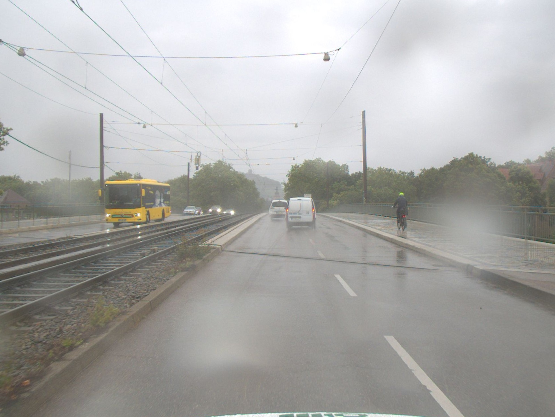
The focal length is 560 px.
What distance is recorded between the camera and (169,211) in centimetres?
4892

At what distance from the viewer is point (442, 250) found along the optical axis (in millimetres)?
17159

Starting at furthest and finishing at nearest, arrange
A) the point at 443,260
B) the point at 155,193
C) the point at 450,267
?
the point at 155,193 → the point at 443,260 → the point at 450,267

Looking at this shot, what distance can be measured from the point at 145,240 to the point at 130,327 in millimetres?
15980

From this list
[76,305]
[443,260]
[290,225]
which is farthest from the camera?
[290,225]

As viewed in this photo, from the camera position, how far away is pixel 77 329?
21.9ft

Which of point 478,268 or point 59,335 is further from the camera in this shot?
point 478,268

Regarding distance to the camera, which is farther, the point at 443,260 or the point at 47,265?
the point at 443,260

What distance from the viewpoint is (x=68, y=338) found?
6.25m

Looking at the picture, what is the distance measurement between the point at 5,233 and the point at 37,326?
28171 mm

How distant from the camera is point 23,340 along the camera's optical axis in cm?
627

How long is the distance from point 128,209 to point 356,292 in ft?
106

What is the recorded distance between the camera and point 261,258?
16425mm

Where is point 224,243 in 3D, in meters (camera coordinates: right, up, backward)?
(-1.87, -1.18, -19.83)

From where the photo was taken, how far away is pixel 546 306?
9.03 m

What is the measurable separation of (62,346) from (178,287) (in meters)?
4.64

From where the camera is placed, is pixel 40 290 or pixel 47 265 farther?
pixel 47 265

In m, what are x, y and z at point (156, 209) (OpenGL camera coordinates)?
(-9.40, -0.03, -43.77)

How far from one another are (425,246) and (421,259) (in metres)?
2.76

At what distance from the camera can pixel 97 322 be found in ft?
21.2

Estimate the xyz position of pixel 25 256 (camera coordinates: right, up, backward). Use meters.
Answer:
(-7.54, -1.37, -16.99)

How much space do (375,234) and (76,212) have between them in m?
37.6

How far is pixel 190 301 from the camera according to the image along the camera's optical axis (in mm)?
9218
